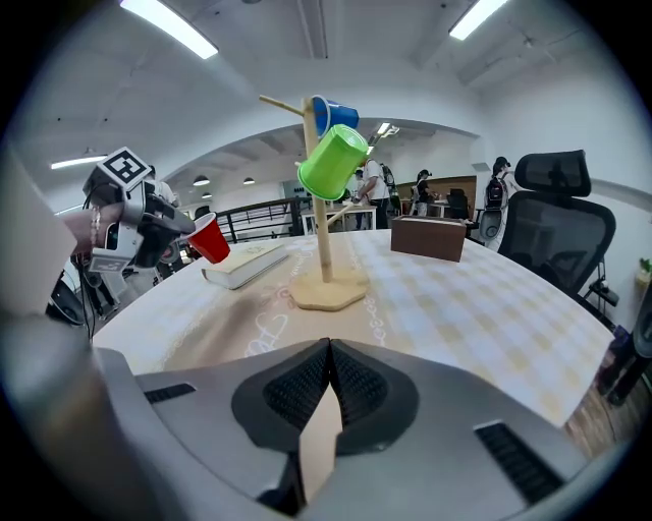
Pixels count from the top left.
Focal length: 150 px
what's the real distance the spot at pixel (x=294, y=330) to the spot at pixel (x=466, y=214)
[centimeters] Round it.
383 centimeters
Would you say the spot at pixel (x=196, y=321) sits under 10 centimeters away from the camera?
No
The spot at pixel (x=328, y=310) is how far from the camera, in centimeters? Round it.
24 centimeters
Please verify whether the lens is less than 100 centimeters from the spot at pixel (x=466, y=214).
No
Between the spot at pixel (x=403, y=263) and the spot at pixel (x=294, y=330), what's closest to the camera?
The spot at pixel (x=294, y=330)
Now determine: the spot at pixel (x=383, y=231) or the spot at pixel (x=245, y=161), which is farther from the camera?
The spot at pixel (x=245, y=161)
